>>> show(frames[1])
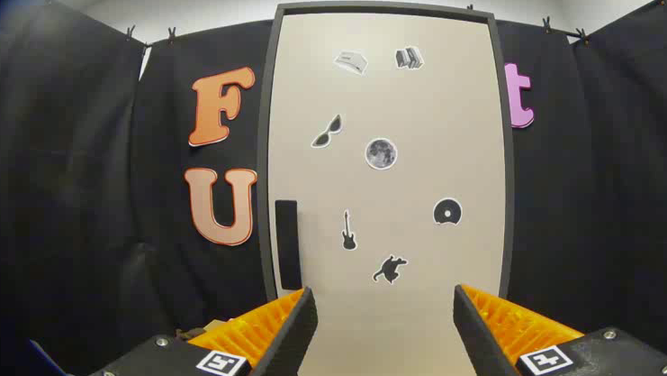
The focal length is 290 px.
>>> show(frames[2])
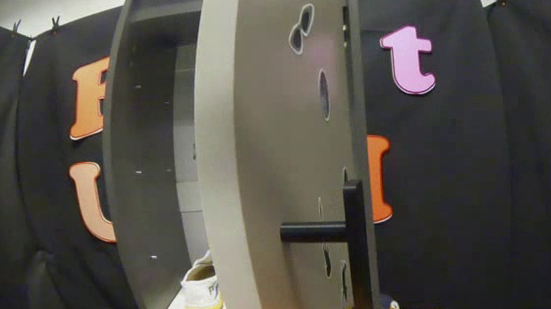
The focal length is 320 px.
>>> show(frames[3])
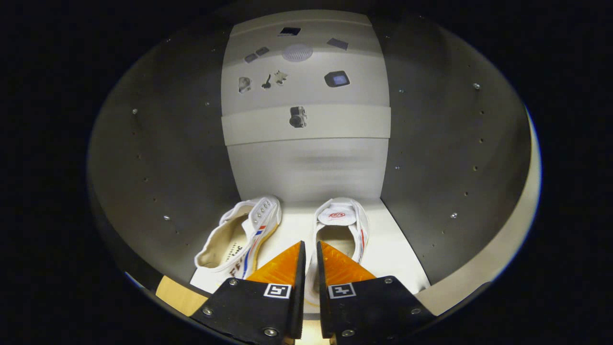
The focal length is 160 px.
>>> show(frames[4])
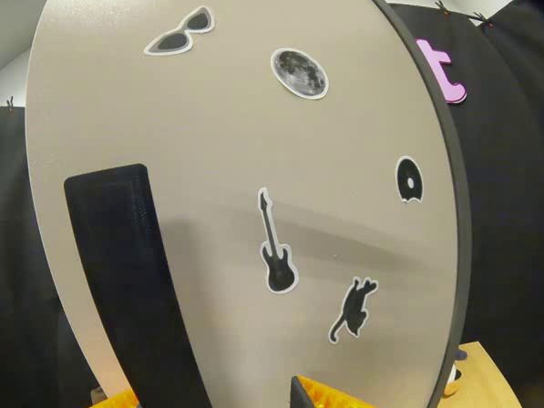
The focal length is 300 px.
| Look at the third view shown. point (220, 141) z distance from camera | 279 mm |
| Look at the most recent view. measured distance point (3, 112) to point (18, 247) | 656 mm |
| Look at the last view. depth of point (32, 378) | 638 mm |
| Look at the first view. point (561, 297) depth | 885 mm |
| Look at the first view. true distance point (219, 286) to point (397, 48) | 1065 mm |
